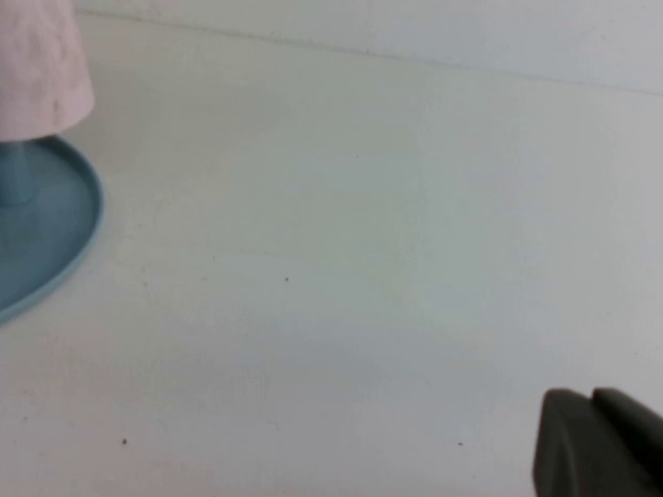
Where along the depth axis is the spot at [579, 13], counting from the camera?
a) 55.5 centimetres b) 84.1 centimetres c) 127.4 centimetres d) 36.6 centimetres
a)
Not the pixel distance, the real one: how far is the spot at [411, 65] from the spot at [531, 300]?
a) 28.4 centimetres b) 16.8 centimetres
a)
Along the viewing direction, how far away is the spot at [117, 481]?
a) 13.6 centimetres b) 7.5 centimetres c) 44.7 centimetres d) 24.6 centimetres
d)
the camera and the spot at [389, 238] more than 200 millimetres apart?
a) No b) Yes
b)
